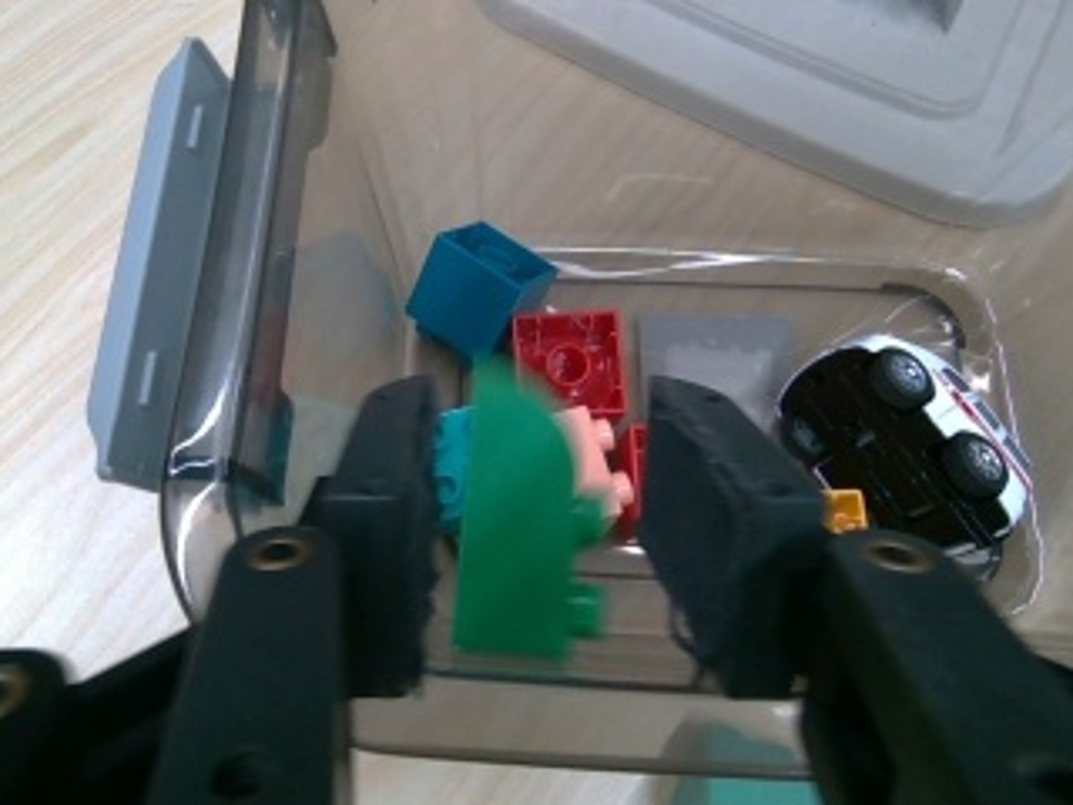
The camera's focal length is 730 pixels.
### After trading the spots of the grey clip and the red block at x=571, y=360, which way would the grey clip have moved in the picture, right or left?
right

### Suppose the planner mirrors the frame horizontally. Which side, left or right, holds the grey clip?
right

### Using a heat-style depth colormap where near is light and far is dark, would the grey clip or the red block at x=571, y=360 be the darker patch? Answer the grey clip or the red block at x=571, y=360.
the red block

